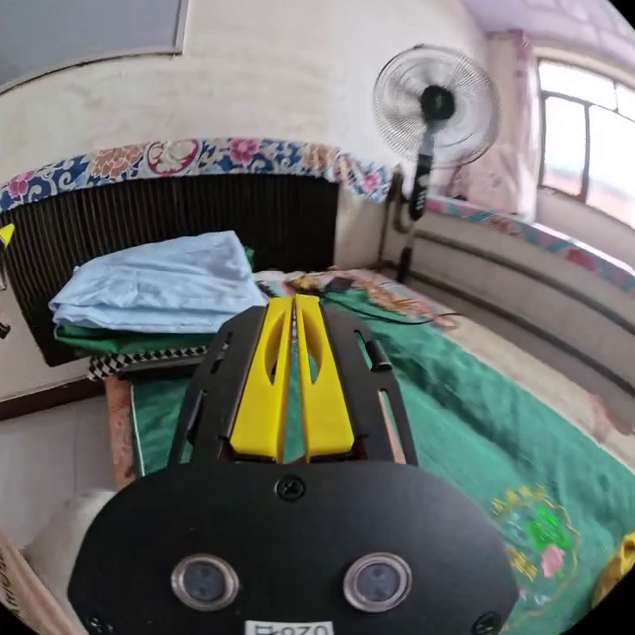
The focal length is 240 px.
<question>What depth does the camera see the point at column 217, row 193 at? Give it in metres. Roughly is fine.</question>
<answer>0.84m.</answer>
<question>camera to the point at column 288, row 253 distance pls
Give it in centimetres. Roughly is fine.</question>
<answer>117cm.</answer>
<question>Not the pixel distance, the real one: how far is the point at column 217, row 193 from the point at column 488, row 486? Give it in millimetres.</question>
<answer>1253mm.</answer>
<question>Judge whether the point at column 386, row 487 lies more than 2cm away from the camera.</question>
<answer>Yes.</answer>
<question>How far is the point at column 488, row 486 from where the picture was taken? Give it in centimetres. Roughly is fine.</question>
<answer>40cm.</answer>
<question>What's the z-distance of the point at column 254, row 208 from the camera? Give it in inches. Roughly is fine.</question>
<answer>38in.</answer>
